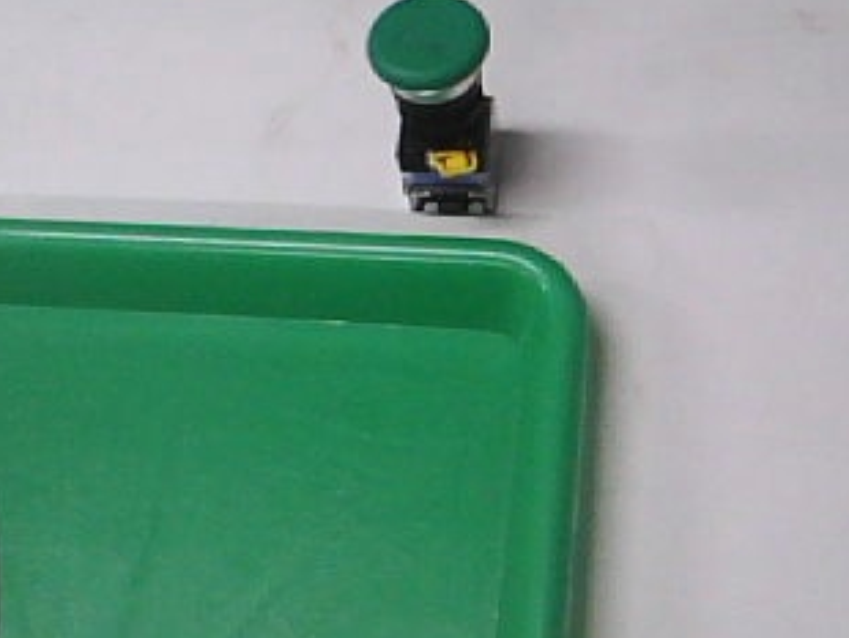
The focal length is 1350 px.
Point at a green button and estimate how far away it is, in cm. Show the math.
Location: (434, 36)
Edges: (368, 42), (488, 42)
Size in pixels = 488 − 368 = 120 px
Actual size ≈ 3.7 cm
Distance = focal length × actual size ÷ size in pixels = 1350 × 3.7 ÷ 120 = 41.6 cm
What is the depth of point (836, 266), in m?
0.434
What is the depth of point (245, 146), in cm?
49.5
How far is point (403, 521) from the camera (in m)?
0.401
